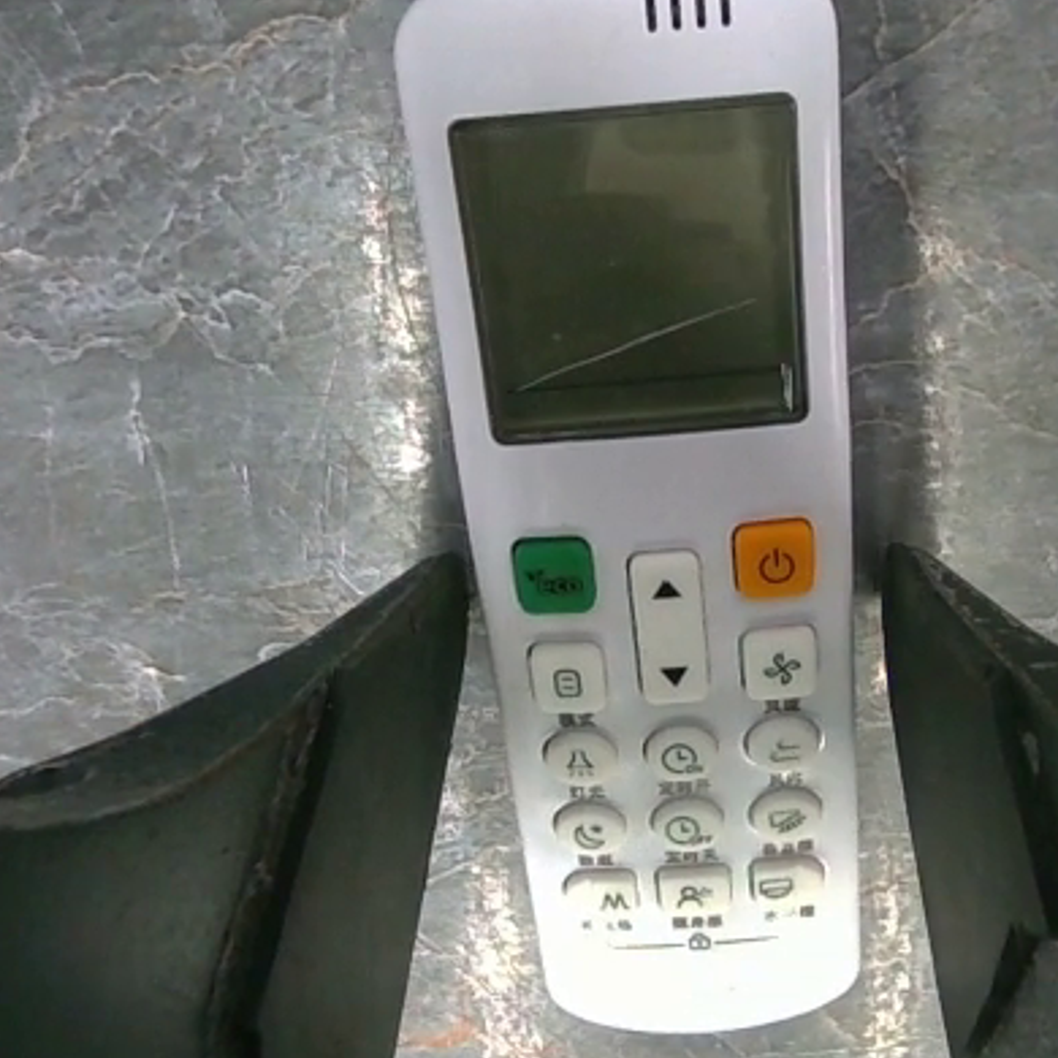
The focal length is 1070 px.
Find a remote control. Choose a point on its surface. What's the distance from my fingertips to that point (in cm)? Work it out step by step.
Where the fingertips would meet: at (670, 581), depth ≈ 14.9 cm
Remote control: at (630, 467), depth ≈ 12.6 cm
Forward = object depth - fingertip depth = 12.6 - 14.9 = -2.3 cm
Right of the fingertips ≈ -0.4 cm
Down from the fingertips ≈ -1.6 cm
Total distance = √(forward² + right² + down²) = √((-2.3)² + (-0.4)² + (-1.6)²) = 2.8 cm
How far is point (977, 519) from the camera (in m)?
0.149
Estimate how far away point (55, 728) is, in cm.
16.1
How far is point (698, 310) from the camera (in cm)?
12.0
